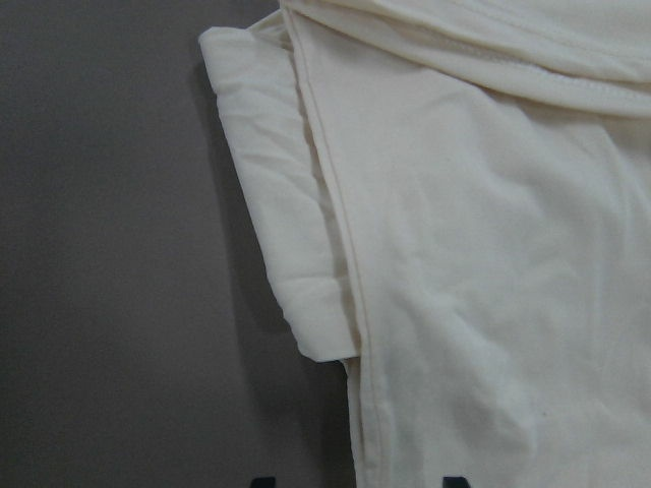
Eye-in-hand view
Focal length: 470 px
I'd like to know which is nearer the camera: point 146,468 or point 564,100.
Point 146,468.
I'd like to know which is nearer the camera: point 40,98 or point 380,391.
Point 380,391.
Estimate the distance that separates point 564,100 and point 532,387.
12.3 cm.
So is point 43,177 further from the camera than 30 cm, would you say?
No.
How far does point 532,387 lie from the point of view of this shot?
18.3 cm.
Guess how far point 301,216 is from the lens.
16.5 cm.
How much is the distance from point 146,468 to point 40,98?
15.0 cm.
